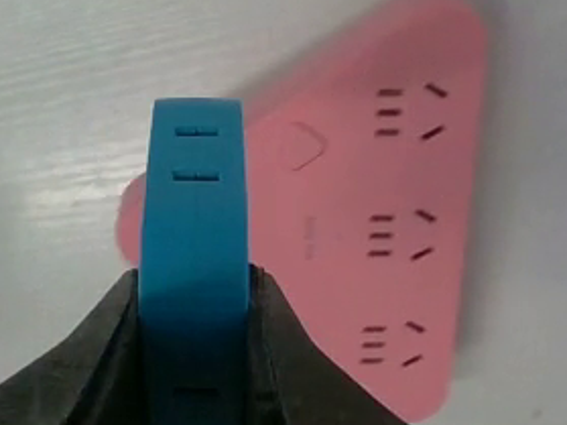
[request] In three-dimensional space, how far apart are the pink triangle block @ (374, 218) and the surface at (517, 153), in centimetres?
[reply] Around 6.1 cm
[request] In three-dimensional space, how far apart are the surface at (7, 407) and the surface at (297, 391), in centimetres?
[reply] Around 3.1 cm
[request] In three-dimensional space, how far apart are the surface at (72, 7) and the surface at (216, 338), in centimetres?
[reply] Around 20.6 cm
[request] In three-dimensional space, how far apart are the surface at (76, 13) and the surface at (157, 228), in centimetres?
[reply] Around 18.8 cm
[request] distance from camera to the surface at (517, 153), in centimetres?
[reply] Around 28.6 cm
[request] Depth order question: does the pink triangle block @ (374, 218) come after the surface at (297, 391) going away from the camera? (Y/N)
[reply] Y
